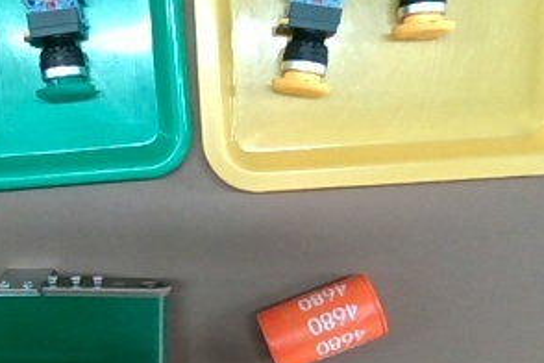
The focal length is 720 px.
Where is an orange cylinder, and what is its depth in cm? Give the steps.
Pixel: (337, 317)
Opposite edges: (267, 343), (380, 301)
Apparent size = sqrt((380 - 267)^2 + (343 - 301)^2) = 121 px
Physical size ≈ 8.1 cm
Distance = focal length * physical size / apparent size = 720 * 8.1 / 121 = 48.2 cm
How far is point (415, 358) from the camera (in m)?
0.531
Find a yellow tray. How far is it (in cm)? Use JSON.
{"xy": [502, 97], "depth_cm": 48.7}
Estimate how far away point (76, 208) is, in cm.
50.8
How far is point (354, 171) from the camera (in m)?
0.476
